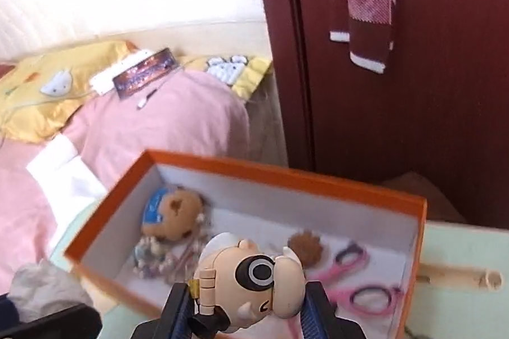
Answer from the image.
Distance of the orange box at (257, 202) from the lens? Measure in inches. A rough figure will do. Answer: approx. 12 inches
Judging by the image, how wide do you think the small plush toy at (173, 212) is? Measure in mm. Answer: approx. 52 millimeters
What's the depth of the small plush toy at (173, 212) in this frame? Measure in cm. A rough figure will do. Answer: approx. 29 centimeters
